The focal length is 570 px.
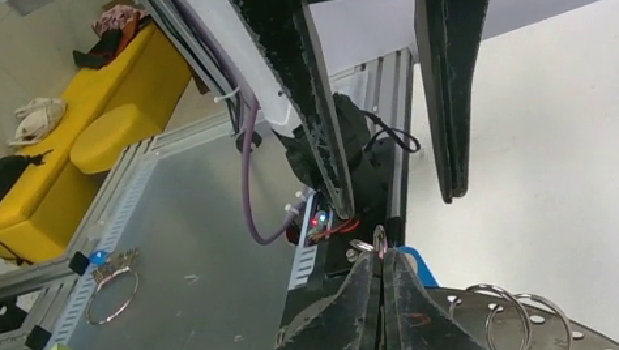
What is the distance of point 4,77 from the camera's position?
296.8cm

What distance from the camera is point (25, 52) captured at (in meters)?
3.10

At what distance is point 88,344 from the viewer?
29.01 inches

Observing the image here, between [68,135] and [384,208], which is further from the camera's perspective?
[68,135]

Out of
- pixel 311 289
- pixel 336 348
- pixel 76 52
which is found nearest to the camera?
pixel 336 348

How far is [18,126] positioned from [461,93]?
3077 millimetres

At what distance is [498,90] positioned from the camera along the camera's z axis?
0.67 metres

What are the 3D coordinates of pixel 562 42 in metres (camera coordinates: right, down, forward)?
(0.314, -0.165, 0.667)

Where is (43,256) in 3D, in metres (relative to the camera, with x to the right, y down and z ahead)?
(-1.087, 0.343, 2.491)

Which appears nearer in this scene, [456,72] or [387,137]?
[456,72]

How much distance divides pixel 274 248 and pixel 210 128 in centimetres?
38.4

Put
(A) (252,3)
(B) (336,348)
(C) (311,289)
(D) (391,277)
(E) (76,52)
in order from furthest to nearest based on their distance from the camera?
1. (E) (76,52)
2. (C) (311,289)
3. (A) (252,3)
4. (D) (391,277)
5. (B) (336,348)

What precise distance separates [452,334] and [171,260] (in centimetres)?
72.3

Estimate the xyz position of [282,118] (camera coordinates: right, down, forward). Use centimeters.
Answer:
(-2.4, -5.5, 56.4)

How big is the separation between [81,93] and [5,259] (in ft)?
3.01

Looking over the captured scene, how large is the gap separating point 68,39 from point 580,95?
10.726ft

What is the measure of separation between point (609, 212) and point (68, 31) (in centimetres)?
340.7

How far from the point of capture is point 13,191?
252.3cm

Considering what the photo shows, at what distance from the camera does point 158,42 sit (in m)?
3.28

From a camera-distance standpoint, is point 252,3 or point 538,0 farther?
point 538,0

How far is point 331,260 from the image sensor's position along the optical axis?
604 mm

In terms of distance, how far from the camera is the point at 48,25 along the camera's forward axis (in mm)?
3266

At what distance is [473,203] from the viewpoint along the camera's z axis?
0.56 meters
